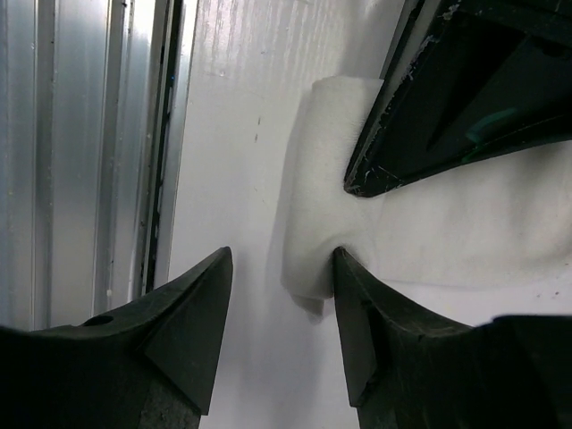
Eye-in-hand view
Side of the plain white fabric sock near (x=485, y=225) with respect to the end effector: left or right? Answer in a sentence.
Measured against the claw, the plain white fabric sock near (x=485, y=225) lies right.

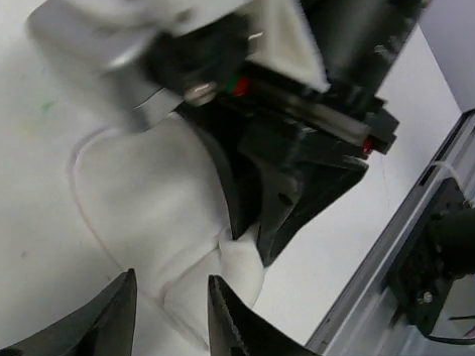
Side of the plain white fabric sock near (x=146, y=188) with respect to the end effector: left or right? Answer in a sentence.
Measured against the claw, the plain white fabric sock near (x=146, y=188) lies left.

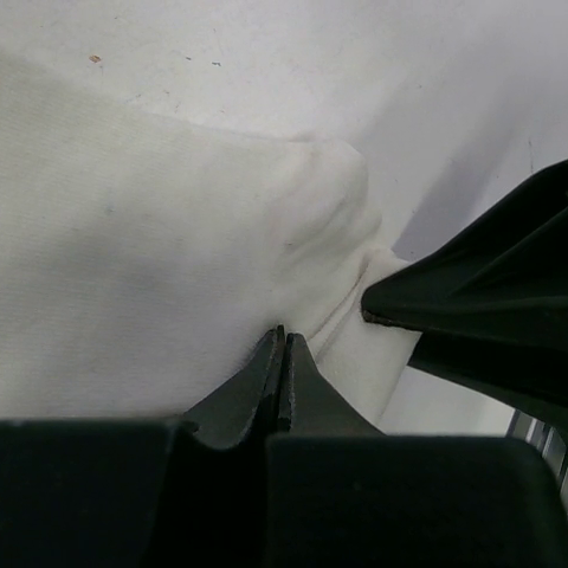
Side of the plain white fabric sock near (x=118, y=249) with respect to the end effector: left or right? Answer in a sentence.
Measured against the claw, the plain white fabric sock near (x=118, y=249) lies left.

